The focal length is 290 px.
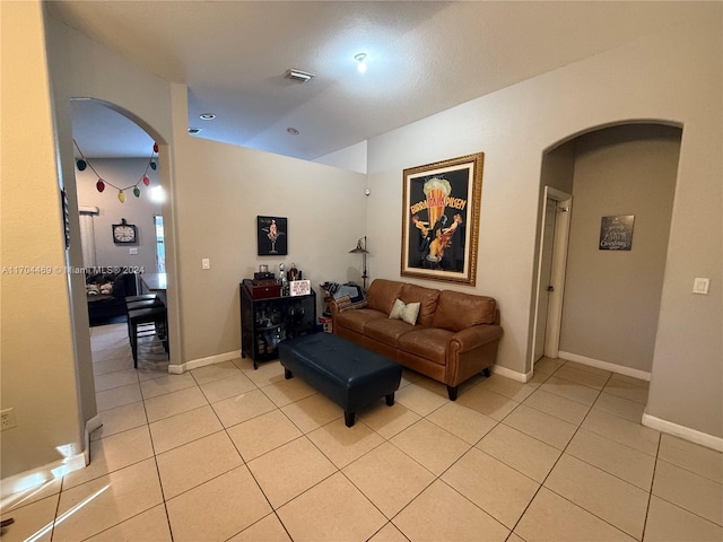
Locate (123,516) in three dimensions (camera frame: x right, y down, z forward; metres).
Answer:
(-1.30, 1.34, 1.58)

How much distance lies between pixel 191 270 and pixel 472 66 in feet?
11.7

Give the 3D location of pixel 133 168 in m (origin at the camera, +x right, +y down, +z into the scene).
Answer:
(-4.96, -2.23, 6.30)

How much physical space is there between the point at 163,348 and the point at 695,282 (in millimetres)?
5639

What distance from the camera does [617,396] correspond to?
2.88 meters

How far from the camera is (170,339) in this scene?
320 centimetres

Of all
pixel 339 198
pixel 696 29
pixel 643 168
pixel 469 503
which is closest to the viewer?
pixel 469 503

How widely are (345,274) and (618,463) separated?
3.62 metres

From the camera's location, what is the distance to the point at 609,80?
248 centimetres

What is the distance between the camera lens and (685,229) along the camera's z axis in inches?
87.1

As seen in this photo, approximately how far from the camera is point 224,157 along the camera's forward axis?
132 inches

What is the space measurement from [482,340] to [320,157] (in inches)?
188

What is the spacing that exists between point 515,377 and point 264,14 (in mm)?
4054

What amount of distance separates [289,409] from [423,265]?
2.44 meters

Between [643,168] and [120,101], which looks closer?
[120,101]

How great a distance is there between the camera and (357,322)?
3717mm

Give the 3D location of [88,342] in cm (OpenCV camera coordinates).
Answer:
(-220, 58, 233)

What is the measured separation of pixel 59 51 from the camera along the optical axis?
7.06 feet

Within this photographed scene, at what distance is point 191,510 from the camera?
63.9 inches

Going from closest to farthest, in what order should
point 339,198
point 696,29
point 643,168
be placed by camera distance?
point 696,29 < point 643,168 < point 339,198

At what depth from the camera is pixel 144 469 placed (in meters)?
1.91

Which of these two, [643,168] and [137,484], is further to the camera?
[643,168]
